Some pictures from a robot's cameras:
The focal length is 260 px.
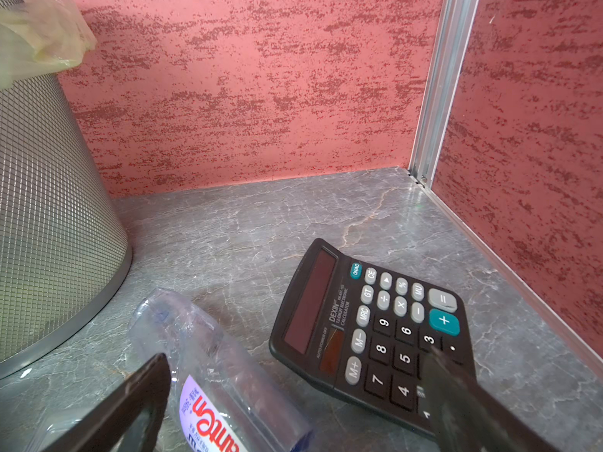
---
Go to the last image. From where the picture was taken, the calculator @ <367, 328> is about 209 millimeters away.
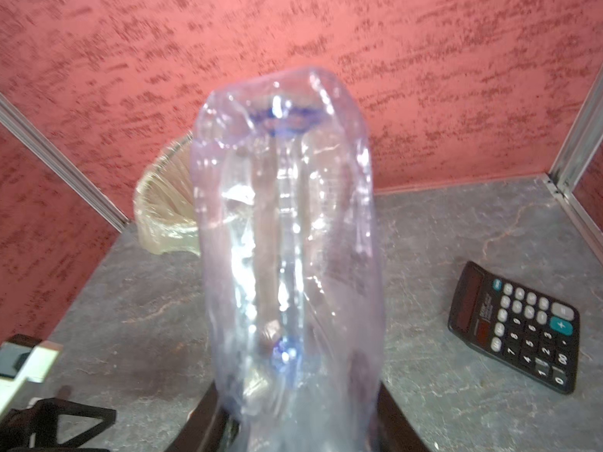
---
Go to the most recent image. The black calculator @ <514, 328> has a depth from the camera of 372 millimeters.
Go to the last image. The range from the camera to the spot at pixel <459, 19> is 392 millimeters.
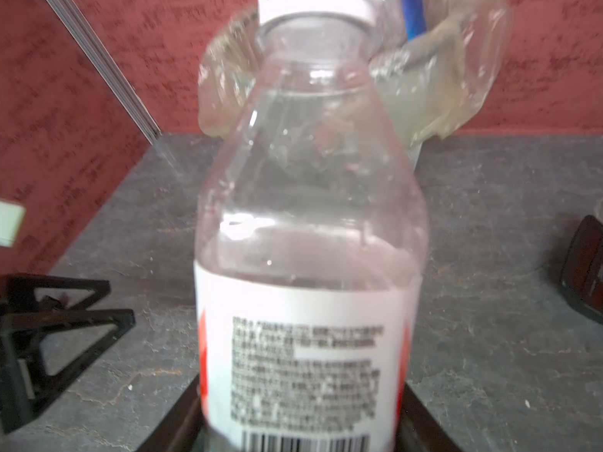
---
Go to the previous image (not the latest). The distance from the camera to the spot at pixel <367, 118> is 516 millimeters.
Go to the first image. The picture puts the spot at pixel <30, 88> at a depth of 179 millimeters.
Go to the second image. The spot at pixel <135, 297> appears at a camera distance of 623 millimeters.
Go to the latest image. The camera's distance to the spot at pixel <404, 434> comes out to 66 millimeters.
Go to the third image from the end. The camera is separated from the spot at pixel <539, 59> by 277 millimeters.
